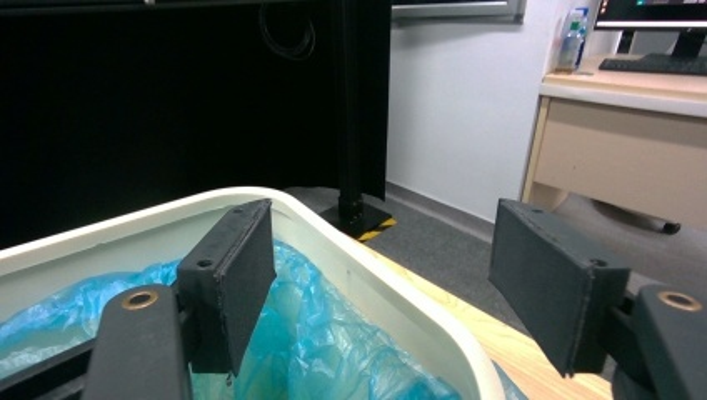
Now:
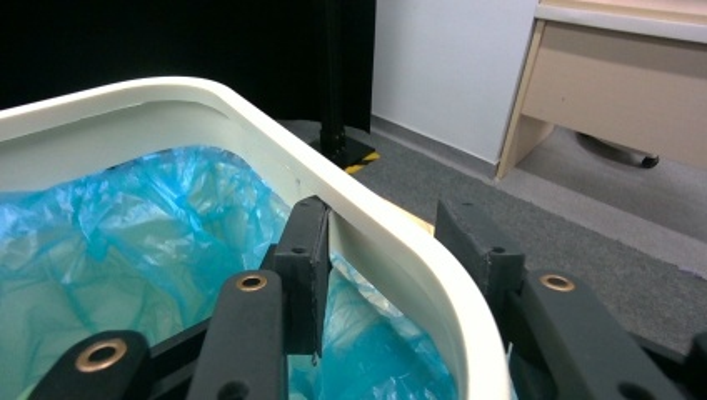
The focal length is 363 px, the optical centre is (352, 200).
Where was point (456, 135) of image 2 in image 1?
[471, 202]
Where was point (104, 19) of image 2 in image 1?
[149, 101]
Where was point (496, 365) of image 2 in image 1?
out of view
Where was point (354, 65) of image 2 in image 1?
[371, 137]
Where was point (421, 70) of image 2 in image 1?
[434, 141]
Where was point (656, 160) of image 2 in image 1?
[677, 227]
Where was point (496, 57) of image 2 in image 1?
[505, 129]
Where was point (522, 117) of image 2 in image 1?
[535, 184]
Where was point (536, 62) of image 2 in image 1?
[544, 134]
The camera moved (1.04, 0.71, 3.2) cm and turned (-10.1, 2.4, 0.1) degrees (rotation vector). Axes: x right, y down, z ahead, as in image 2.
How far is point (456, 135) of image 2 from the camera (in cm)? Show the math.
Match in image 1: (471, 202)
Lens distortion: small
Without the rotation = (471, 202) rotated by (10.1, -2.4, -0.1) degrees = (456, 138)
Disparity in y = 138 - 135 = 3 px, too small to triangulate
Depth ≈ 165.3 cm
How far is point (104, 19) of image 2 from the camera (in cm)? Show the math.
Match in image 1: (149, 101)
Lens distortion: small
Without the rotation = (149, 101) rotated by (10.1, -2.4, -0.1) degrees = (113, 25)
Disparity in x = 113 - 104 = 9 px, too small to triangulate
Depth ≈ 104.5 cm
